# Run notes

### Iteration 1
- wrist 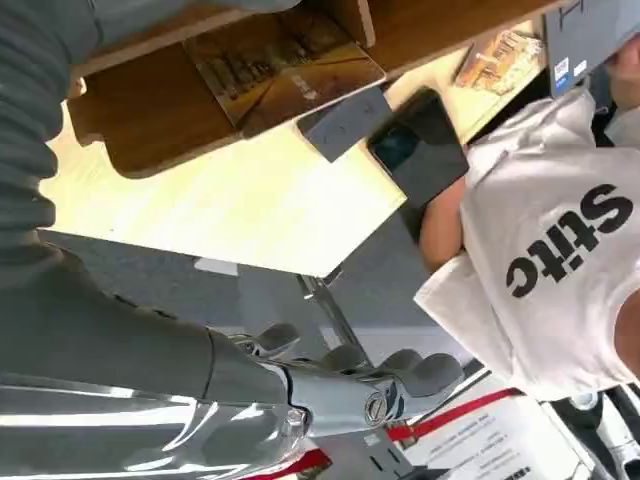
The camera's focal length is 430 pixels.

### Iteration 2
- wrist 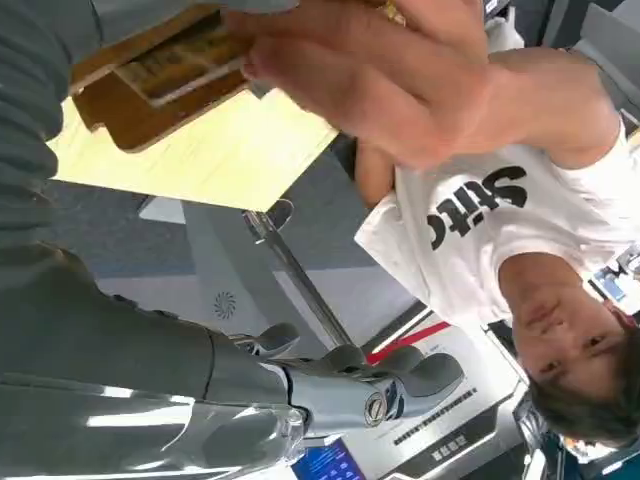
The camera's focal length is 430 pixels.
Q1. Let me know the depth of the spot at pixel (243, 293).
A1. Around 139.0 cm

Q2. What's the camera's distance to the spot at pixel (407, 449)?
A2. Around 710.4 cm

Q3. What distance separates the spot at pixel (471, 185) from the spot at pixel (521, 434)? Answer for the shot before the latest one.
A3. Around 693.1 cm

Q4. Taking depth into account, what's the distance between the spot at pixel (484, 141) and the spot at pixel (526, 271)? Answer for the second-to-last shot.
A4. Around 22.8 cm

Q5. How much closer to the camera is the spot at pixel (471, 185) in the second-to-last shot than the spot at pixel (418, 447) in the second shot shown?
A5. 629.3 cm

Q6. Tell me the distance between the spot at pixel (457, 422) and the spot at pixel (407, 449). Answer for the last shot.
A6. Around 97.6 cm

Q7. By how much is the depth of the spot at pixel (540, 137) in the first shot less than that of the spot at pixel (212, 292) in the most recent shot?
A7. 75.3 cm

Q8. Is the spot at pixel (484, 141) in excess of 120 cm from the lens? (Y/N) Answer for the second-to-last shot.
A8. N

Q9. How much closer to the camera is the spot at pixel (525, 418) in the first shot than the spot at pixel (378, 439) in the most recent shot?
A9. 99.2 cm

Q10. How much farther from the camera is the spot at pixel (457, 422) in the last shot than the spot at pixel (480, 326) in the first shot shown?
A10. 610.8 cm

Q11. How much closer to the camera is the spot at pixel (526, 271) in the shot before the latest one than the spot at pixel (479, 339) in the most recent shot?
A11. 624.8 cm

